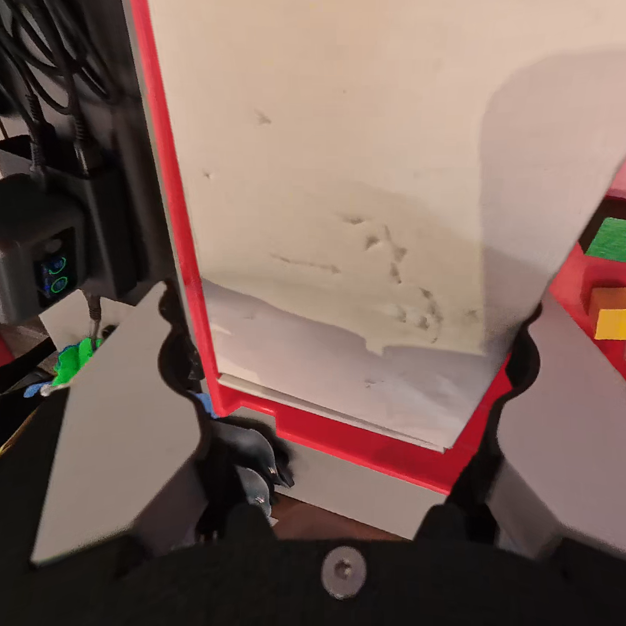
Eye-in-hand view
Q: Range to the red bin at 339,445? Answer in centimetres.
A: 19.1 cm.
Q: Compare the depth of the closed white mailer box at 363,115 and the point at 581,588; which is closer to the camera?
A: The point at 581,588.
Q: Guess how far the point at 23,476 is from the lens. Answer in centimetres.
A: 7.1 cm.
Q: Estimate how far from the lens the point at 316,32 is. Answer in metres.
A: 0.079 m.
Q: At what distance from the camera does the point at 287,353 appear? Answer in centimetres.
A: 14.5 cm.
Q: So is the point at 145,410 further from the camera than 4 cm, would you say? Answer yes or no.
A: Yes.
